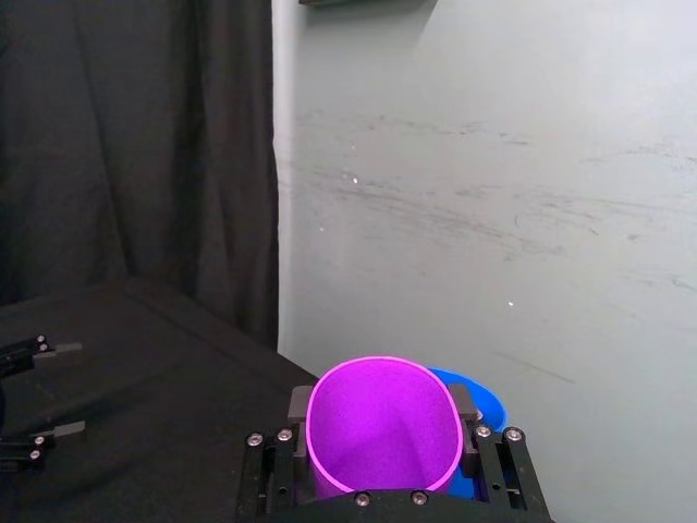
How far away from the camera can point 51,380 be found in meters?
0.51

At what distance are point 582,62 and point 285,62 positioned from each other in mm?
539

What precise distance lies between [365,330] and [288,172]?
14.69 inches

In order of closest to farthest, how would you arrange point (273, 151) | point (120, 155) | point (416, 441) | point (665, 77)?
point (416, 441) → point (665, 77) → point (120, 155) → point (273, 151)

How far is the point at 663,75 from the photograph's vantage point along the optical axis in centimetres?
46.6

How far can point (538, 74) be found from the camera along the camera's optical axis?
0.55m

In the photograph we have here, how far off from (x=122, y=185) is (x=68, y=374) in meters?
0.36

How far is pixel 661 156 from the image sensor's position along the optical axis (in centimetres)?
48.4

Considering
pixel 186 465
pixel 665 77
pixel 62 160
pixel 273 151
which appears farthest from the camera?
pixel 273 151

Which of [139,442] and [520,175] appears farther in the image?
[520,175]

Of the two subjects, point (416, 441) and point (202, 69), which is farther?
point (202, 69)

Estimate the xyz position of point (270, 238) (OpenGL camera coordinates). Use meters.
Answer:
(-0.163, 0.051, -0.910)

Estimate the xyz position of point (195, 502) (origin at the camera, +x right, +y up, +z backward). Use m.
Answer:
(-0.129, -0.205, -0.361)

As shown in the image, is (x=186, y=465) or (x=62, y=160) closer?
(x=186, y=465)

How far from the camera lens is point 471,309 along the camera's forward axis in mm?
702

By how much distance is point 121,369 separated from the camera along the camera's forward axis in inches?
20.95

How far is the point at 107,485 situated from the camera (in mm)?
374

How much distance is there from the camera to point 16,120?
62.5 centimetres

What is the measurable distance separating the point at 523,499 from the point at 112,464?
0.40 metres

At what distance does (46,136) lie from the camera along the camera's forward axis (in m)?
0.65

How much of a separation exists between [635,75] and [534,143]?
129mm

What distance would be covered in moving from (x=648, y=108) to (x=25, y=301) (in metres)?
0.92

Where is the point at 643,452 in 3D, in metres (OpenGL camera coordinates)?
(0.401, -0.258, -0.576)
